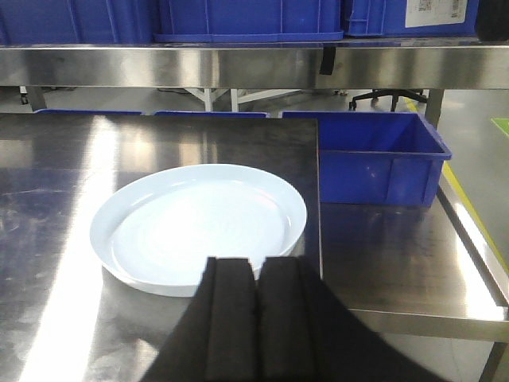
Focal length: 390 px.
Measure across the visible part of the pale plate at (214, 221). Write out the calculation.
Real size ≈ 17.6 cm
Opposite edges: (99, 257), (299, 195)
Size in the image = √((299 − 99)² + (257 − 195)²) = 209 px
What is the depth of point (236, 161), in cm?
47.7
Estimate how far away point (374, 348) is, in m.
0.073
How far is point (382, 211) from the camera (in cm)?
106.4
